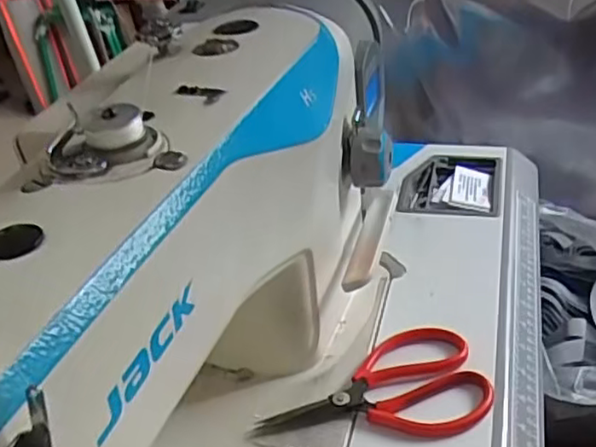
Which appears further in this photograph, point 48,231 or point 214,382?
point 214,382

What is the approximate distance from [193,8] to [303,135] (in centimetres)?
21.8

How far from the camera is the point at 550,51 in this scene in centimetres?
105.1

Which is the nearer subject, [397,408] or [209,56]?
[209,56]

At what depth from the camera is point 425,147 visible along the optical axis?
2.390 feet

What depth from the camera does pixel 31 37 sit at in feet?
8.667

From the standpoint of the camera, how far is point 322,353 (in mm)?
496

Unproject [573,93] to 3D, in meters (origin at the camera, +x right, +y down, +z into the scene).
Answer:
(0.387, -0.183, 0.902)

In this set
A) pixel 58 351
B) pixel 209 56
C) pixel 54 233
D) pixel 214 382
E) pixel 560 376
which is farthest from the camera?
pixel 560 376

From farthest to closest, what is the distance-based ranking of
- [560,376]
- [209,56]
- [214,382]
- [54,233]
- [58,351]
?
[560,376]
[214,382]
[209,56]
[54,233]
[58,351]

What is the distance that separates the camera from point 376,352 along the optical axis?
478 mm

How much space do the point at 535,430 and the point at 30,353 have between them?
1.145 ft

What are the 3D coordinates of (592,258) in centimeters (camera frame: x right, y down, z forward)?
(36.9, 4.3, 79.8)

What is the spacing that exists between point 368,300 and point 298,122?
229 millimetres

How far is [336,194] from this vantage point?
478mm

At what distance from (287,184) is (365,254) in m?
0.082

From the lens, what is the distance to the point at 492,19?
967 millimetres

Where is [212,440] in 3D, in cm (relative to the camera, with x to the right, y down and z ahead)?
(-5.6, 14.5, 44.3)

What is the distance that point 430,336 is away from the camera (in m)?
0.491

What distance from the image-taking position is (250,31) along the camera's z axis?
0.414 metres

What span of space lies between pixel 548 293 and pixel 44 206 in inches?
25.26

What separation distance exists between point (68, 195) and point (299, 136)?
0.130 m

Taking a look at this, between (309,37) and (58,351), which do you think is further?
(309,37)
